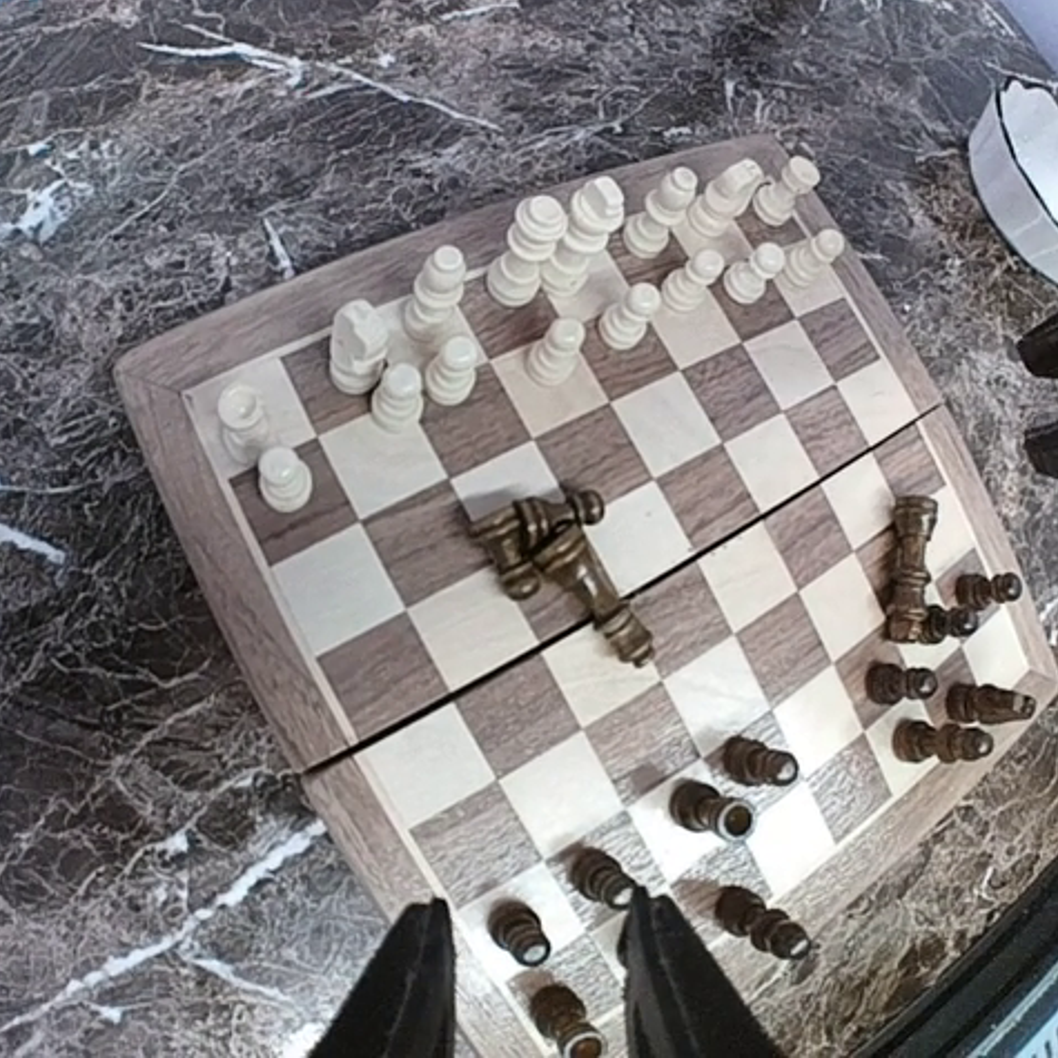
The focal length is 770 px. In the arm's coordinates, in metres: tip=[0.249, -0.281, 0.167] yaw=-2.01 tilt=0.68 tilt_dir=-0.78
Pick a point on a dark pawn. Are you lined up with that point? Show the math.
Dark pawn: pixel (742, 914)
Spot straight below the gripper: (425, 803)
Gap right in the picture: about 0.100 m
Gap up in the picture: about -0.044 m
Picture right, in the arm's axes = (cos(yaw), sin(yaw)) = (cos(-2.01), sin(-2.01)) = (-0.425, -0.905)
Picture up, in the arm's axes = (-sin(yaw), cos(yaw)) = (0.905, -0.425)
Move = gap right * picture right + gap up * picture up = 0.100 * (-0.425, -0.905) + (-0.044) * (0.905, -0.425) = (-0.082, -0.072) m
Target = tip + move = (0.249, -0.281) + (-0.082, -0.072) = (0.167, -0.353) m
Distance to move = sqrt((-0.082)^2 + (-0.072)^2) = 0.109 m
Lined up (within 0.02 m)? 0.109 >= 0.02, so no
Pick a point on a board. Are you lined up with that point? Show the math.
Board: pixel (475, 740)
Spot straight below the gripper: (425, 803)
Gap right in the picture: about 0.015 m
Gap up in the picture: about 0.019 m
Picture right, in the arm's axes = (cos(yaw), sin(yaw)) = (cos(-2.01), sin(-2.01)) = (-0.425, -0.905)
Picture up, in the arm's axes = (-sin(yaw), cos(yaw)) = (0.905, -0.425)
Move = gap right * picture right + gap up * picture up = 0.015 * (-0.425, -0.905) + 0.019 * (0.905, -0.425) = (0.011, -0.022) m
Target = tip + move = (0.249, -0.281) + (0.011, -0.022) = (0.260, -0.303) m
Distance to move = sqrt(0.011^2 + (-0.022)^2) = 0.025 m
Lined up (within 0.02 m)? 0.025 >= 0.02, so no
